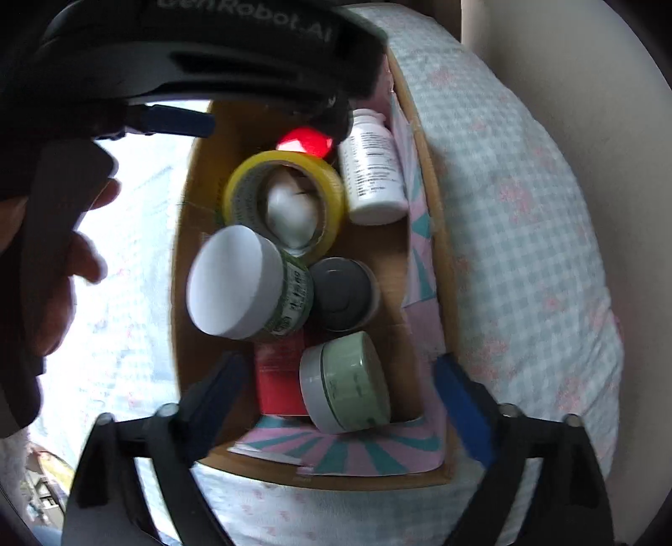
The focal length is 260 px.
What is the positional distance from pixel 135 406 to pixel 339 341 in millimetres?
339

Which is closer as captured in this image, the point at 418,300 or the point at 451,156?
the point at 418,300

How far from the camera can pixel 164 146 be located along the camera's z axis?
31.5 cm

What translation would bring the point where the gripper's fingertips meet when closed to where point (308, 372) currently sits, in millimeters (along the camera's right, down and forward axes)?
(-18, 15, 21)

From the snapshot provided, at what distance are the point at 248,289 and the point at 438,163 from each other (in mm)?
209

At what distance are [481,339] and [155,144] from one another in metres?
0.554

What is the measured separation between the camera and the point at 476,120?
0.216 meters

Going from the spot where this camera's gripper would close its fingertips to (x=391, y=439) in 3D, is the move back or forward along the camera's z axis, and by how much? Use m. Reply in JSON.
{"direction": "forward", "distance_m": 0.025}

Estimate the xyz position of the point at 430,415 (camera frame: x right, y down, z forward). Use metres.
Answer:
(0.064, 0.086, 0.149)

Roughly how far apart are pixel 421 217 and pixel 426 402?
12.9cm

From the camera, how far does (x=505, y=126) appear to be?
0.688 ft

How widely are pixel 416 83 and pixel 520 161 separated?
16.0 centimetres

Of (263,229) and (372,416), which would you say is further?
(263,229)

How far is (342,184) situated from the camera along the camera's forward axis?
0.191 m

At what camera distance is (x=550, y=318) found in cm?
17.5

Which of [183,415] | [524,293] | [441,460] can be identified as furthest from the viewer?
[524,293]

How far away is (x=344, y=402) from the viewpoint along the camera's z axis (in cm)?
14.1

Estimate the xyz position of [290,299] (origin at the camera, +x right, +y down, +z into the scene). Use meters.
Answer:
(-0.027, 0.007, 0.153)

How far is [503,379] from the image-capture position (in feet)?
0.582

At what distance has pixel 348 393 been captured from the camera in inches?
5.54

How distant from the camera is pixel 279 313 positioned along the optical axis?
14.7 centimetres

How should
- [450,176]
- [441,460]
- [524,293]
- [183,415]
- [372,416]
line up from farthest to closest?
[450,176] > [524,293] > [372,416] > [441,460] > [183,415]

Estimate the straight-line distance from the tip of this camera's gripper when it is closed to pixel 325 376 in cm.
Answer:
2.4

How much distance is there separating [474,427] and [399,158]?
19.6 cm

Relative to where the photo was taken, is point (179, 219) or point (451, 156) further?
point (451, 156)

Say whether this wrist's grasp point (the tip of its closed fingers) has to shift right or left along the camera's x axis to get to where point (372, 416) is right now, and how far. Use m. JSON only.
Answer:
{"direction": "right", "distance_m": 0.021}

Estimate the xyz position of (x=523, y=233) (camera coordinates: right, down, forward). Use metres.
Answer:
(0.176, -0.050, 0.191)
